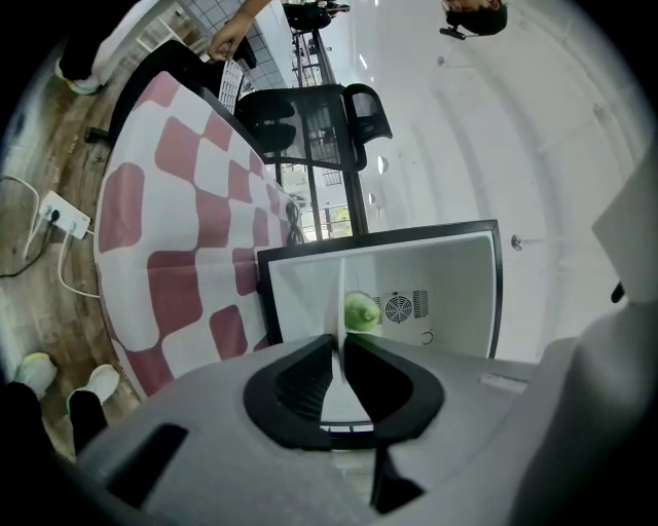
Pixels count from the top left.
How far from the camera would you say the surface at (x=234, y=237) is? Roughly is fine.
about 0.24 m
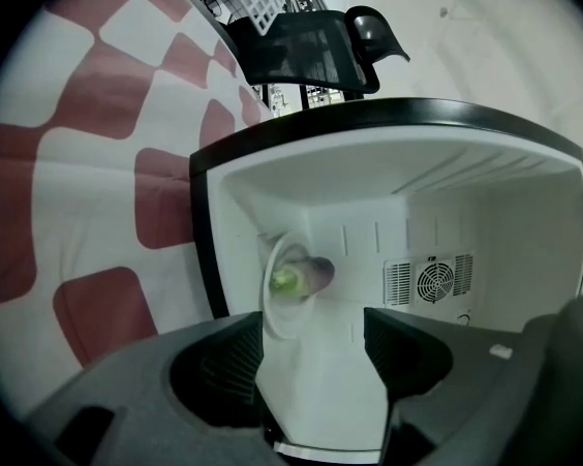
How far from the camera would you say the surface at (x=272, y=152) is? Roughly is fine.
about 0.09 m
